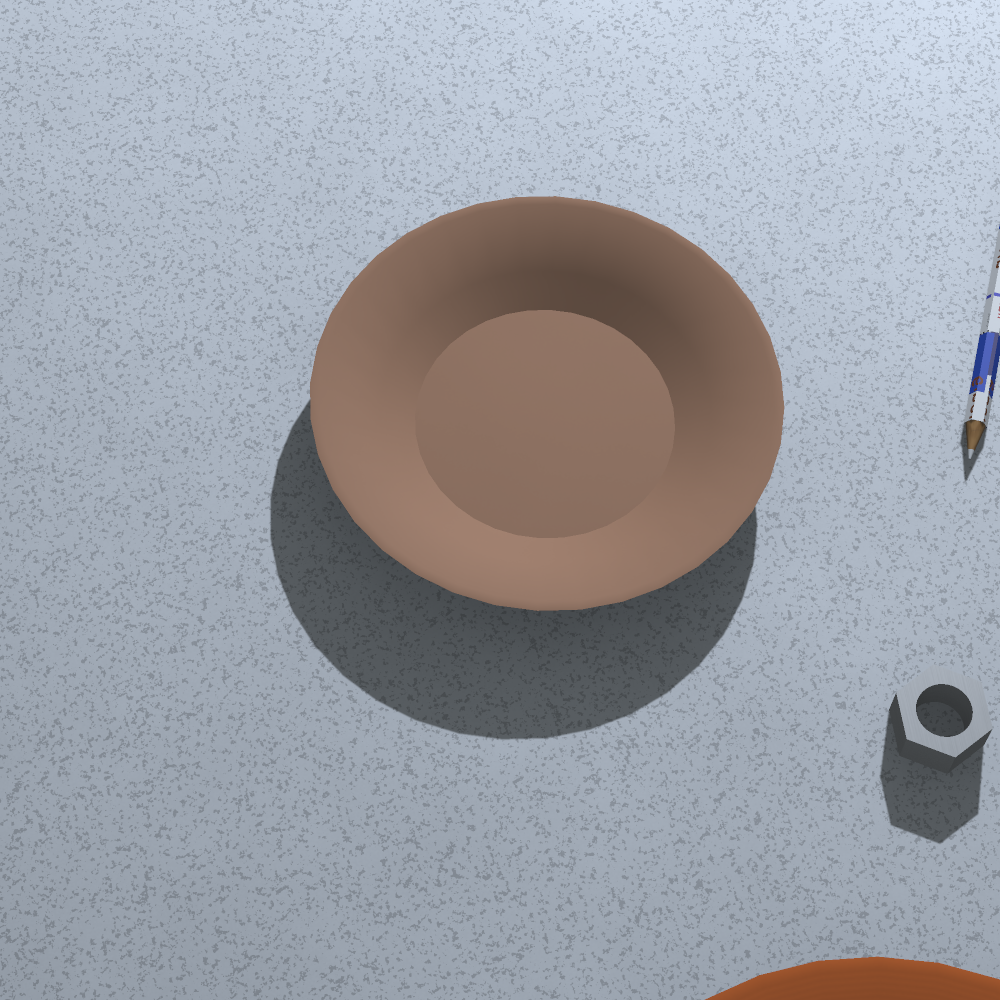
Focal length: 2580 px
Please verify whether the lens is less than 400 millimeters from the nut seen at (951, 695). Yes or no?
no
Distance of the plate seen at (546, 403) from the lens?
808 millimeters
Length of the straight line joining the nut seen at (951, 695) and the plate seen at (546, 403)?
155 millimeters
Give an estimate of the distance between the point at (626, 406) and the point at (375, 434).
80 millimeters
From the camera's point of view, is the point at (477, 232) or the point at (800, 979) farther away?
the point at (477, 232)
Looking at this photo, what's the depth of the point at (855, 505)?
799 millimeters
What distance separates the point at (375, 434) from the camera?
793 millimeters
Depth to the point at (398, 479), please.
788 millimeters
